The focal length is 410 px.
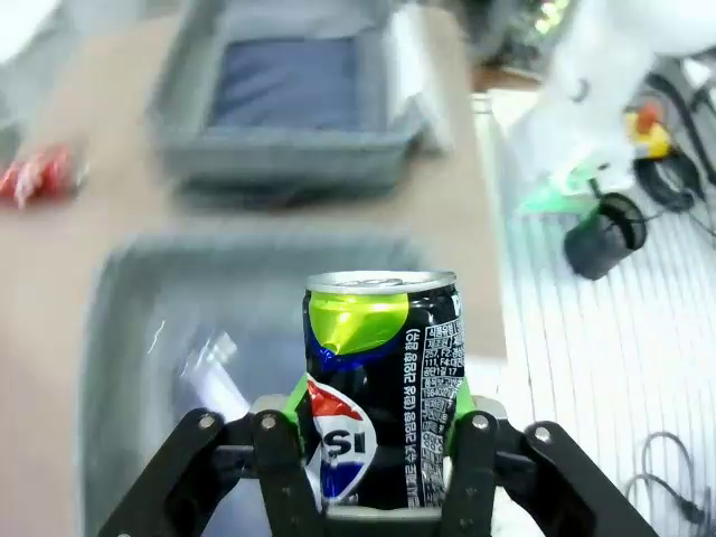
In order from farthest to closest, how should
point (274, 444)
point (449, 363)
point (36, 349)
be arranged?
point (36, 349)
point (449, 363)
point (274, 444)

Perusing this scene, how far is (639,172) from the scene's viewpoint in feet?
1.834

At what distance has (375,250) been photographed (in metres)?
0.265

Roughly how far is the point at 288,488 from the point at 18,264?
44.5cm

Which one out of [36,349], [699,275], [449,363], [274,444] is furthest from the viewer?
[699,275]

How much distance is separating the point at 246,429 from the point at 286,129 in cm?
34.7

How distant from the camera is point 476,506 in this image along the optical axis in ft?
0.265

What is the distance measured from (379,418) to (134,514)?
74mm

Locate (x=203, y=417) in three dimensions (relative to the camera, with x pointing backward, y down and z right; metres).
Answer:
(-0.110, 0.043, -0.046)

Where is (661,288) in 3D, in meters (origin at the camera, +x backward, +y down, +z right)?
(-0.494, 0.021, 0.460)

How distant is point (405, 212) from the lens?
37.0 centimetres

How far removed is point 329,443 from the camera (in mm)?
119

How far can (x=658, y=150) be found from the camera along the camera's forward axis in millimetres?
531

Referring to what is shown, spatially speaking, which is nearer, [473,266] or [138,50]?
[473,266]

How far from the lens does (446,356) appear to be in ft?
0.392

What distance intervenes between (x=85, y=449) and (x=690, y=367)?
71.1 centimetres

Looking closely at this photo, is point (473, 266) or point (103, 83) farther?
point (103, 83)

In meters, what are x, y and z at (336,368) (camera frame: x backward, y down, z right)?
(-0.117, 0.028, -0.007)

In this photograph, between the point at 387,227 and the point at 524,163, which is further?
the point at 524,163

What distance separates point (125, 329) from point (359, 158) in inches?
8.93

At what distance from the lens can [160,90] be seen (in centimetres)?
30.2

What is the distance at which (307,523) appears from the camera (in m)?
0.077

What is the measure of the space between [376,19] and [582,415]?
556 millimetres
